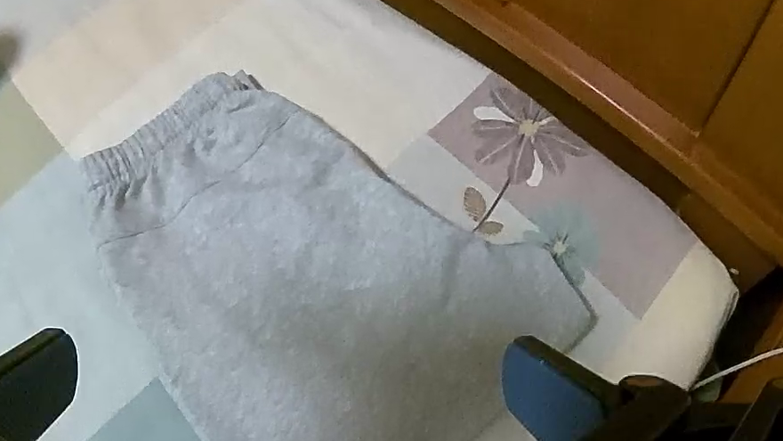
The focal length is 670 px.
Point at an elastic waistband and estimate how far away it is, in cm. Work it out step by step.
Pixel: (125, 162)
Opposite edges: (87, 183), (249, 75)
Apparent size = √((249 − 87)² + (183 − 75)²) = 195 px
Physical size ≈ 17.3 cm
Depth = focal length × physical size ÷ apparent size = 670 × 17.3 ÷ 195 = 59.4 cm
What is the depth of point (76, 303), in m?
0.552
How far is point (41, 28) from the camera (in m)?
0.716
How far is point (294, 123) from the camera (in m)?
0.557
